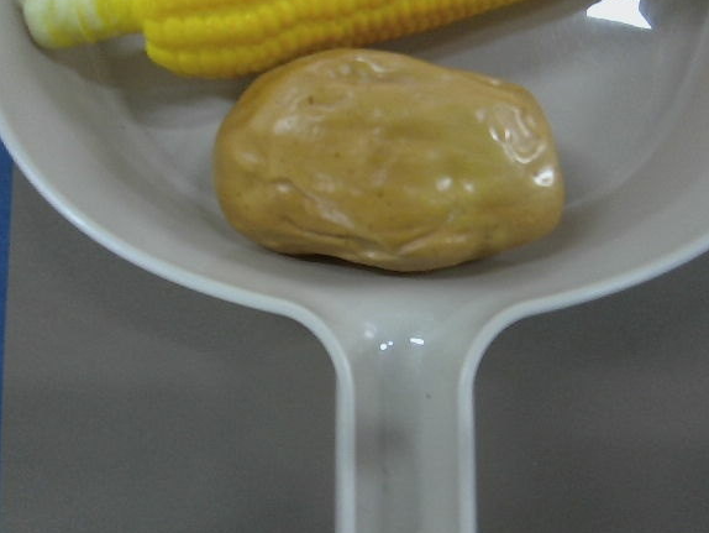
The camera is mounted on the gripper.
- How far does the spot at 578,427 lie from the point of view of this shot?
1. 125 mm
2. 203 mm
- 2
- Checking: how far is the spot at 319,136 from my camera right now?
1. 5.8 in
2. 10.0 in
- 1
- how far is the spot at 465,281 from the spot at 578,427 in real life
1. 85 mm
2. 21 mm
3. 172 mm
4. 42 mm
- 1
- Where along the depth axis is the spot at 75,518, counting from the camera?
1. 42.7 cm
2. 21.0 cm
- 2
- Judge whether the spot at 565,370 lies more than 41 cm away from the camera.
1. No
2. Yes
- 1
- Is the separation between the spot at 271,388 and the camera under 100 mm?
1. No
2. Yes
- 1
